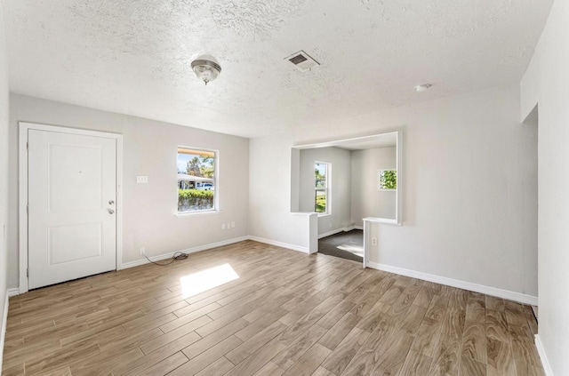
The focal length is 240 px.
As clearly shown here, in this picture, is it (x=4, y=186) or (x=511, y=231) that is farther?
(x=511, y=231)

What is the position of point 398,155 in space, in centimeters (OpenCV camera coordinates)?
(170, -49, 354)

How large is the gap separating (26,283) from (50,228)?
2.27 ft

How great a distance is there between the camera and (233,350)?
76.6 inches

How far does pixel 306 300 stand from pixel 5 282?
3168mm

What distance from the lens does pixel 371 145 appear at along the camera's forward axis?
6.31m

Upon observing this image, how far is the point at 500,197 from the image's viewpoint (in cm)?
280

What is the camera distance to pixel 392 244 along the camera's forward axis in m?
3.64

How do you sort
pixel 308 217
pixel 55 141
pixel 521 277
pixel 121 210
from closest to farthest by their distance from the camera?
pixel 521 277
pixel 55 141
pixel 121 210
pixel 308 217

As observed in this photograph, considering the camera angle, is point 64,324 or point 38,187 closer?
point 64,324

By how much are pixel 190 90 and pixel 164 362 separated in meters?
2.73

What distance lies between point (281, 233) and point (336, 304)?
2568 millimetres

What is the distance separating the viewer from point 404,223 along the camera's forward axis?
11.5 ft

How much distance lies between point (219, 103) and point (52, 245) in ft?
9.77

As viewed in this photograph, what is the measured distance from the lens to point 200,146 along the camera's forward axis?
485 centimetres

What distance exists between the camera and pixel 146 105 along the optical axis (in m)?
3.39

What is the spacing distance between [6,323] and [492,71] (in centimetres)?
542

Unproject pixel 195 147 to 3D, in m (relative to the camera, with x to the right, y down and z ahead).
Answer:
(-1.79, -0.82, 4.77)

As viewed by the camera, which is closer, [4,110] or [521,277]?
[4,110]

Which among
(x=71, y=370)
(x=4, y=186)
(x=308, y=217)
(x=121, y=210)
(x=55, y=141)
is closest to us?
(x=71, y=370)

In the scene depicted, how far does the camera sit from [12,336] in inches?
83.2

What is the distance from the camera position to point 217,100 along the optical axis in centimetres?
319

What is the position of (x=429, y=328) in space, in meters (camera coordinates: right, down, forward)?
(1.37, 1.32, 2.24)
